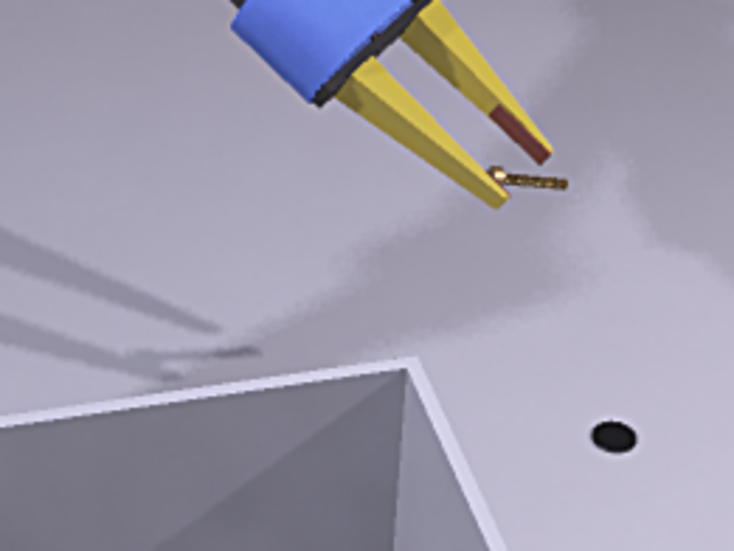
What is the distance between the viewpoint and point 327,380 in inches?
32.08

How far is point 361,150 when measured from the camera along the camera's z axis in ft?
4.353

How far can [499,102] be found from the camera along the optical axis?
1049 mm

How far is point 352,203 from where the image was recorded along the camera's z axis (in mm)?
1282

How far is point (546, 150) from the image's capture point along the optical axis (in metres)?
1.048
